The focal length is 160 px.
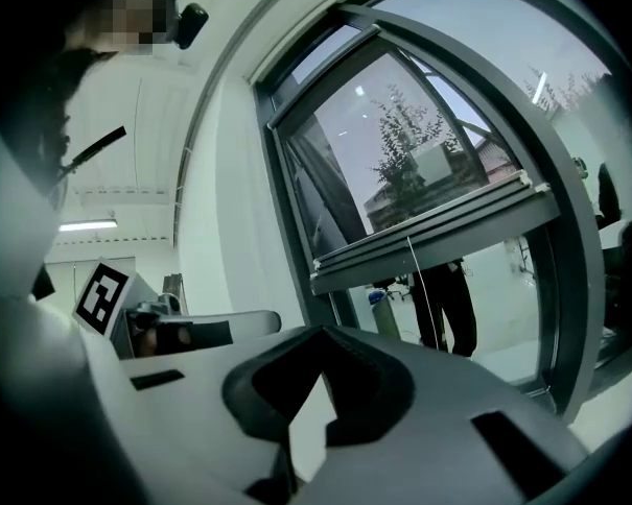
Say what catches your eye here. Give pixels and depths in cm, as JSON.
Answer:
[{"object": "bar", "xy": [435, 237], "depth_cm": 31.5}]

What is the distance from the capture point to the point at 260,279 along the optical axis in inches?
19.23

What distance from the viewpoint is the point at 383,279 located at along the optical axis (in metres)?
0.408

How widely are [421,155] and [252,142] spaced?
28.83 inches

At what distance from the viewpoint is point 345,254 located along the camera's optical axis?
48.1cm

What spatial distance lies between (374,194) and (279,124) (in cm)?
67.7

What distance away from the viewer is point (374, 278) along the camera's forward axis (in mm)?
427

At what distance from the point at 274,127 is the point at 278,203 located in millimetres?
475

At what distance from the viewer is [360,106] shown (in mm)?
406

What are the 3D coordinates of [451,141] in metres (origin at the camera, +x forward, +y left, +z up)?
(0.262, -0.334, 0.273)

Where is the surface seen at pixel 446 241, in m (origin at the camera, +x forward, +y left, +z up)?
(0.299, -0.299, 0.024)

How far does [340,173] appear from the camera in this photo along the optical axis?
49.4 cm

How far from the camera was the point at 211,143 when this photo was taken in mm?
545

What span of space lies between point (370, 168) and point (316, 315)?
1.739 ft

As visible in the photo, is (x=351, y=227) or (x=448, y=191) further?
(x=351, y=227)

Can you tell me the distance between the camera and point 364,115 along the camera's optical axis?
407 mm

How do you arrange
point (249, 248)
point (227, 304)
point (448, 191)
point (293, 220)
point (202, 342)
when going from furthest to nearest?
point (293, 220), point (249, 248), point (227, 304), point (448, 191), point (202, 342)

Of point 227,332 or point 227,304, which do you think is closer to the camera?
point 227,332
